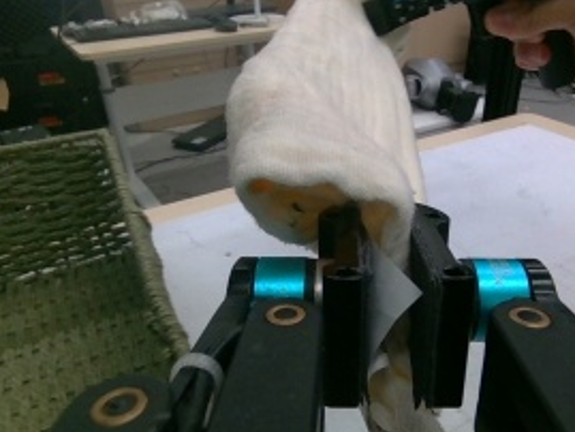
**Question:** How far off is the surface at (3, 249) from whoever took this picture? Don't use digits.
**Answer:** thirty-nine centimetres

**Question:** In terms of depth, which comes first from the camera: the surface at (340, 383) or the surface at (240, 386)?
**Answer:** the surface at (240, 386)

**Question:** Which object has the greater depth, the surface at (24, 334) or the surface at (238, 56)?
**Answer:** the surface at (238, 56)

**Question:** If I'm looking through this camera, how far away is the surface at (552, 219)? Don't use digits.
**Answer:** forty-five centimetres

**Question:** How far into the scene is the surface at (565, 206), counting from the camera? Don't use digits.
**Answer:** forty-seven centimetres

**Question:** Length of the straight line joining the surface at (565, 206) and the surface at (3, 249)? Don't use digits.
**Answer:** fifty-three centimetres

